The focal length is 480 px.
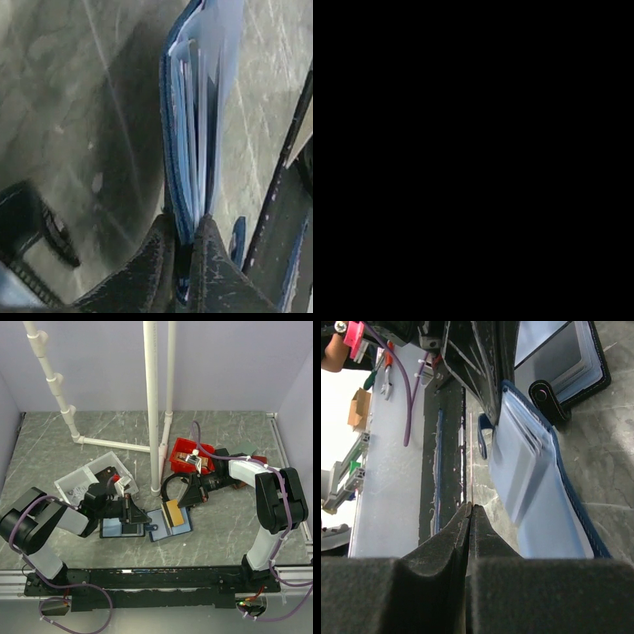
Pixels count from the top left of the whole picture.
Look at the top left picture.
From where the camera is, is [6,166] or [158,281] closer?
[158,281]

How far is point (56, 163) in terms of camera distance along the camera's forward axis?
0.607 feet

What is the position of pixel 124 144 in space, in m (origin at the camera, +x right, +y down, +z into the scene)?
(-0.013, -0.005, 0.218)

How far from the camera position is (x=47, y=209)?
0.172 metres

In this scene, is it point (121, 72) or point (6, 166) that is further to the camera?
point (121, 72)

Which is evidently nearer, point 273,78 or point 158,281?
point 158,281

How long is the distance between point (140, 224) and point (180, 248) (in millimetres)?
108

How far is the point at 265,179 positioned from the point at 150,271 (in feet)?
0.872

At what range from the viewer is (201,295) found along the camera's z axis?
0.084m

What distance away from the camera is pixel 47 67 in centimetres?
18.4

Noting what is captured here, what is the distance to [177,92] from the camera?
0.139 meters

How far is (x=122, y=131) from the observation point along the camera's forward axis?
218 millimetres

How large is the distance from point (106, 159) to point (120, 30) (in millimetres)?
59

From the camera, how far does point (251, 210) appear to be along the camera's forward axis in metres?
0.324

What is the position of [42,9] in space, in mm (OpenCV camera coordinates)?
(-41, -54, 184)

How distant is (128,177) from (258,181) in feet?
0.478

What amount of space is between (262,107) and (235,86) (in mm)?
47

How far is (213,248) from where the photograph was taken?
0.110 m

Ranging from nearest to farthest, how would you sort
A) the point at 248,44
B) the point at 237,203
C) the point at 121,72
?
the point at 121,72 → the point at 237,203 → the point at 248,44

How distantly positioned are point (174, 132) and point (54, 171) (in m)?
0.069

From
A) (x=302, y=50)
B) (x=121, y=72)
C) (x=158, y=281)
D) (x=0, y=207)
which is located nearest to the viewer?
(x=158, y=281)

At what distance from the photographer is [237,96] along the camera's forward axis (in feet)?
1.040

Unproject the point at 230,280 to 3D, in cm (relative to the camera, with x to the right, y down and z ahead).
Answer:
(1.5, 2.4, 9.2)
